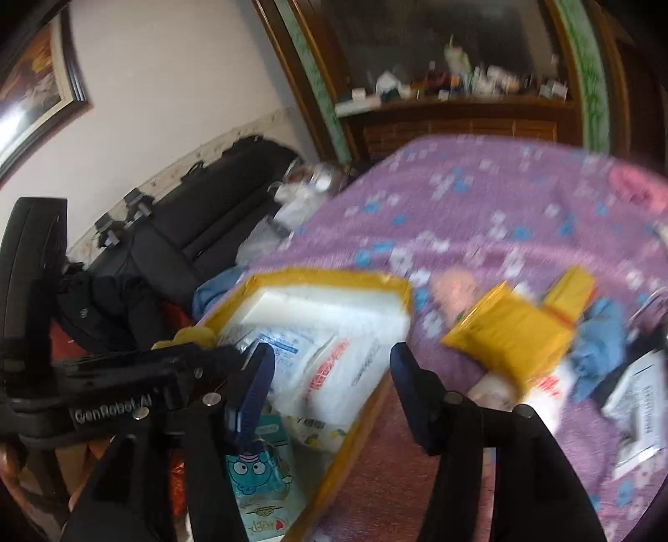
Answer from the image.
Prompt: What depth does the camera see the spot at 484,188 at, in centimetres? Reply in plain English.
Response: The spot at 484,188 sits 33.1 cm from the camera.

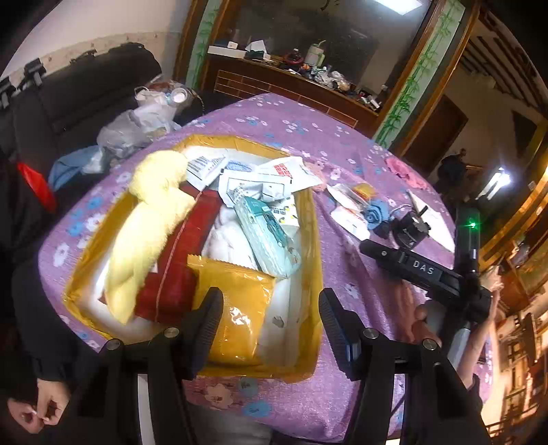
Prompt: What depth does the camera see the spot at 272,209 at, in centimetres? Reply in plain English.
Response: The spot at 272,209 sits 23.8 cm from the camera.

